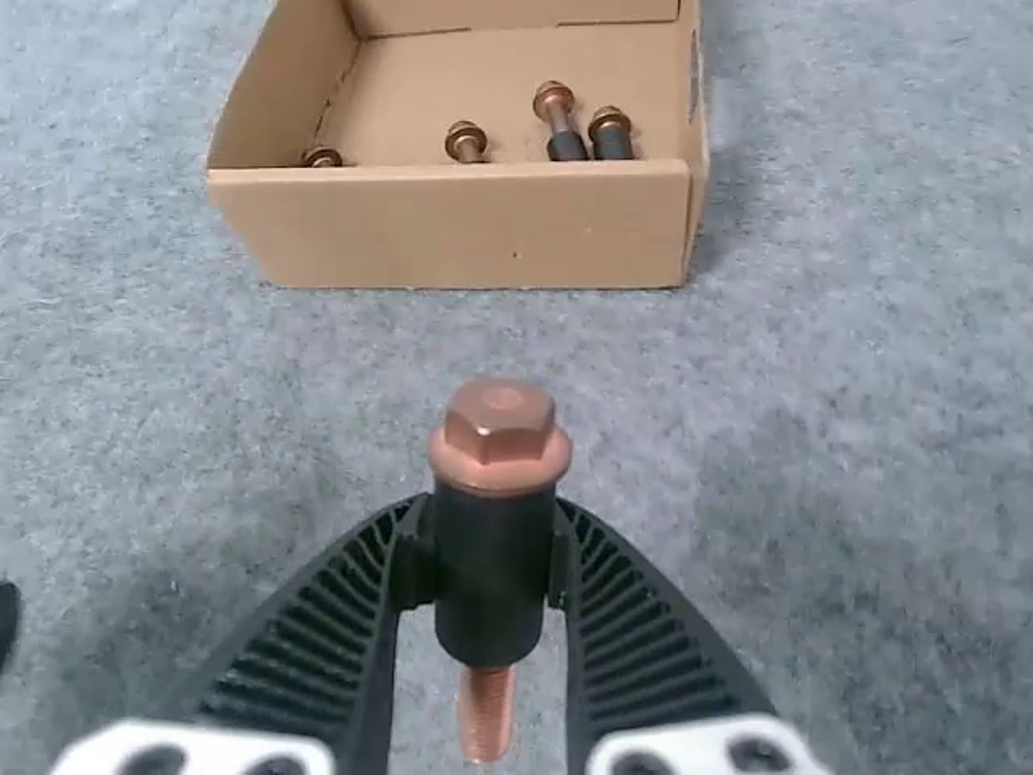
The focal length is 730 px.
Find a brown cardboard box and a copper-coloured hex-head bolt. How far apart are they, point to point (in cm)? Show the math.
Brown cardboard box: pixel (367, 79), depth ~ 40.1 cm
Copper-coloured hex-head bolt: pixel (464, 138), depth ~ 34.8 cm
Difference across the image ~ 7.6 cm
Depth difference = 40.1 - 34.8 = 5.3 cm
Distance = sqrt(difference across the image**2 + depth difference**2) = sqrt(7.6**2 + 5.3**2) = 9.3 cm
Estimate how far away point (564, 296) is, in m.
0.316
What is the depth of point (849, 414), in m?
0.273
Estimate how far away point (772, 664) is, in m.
0.235
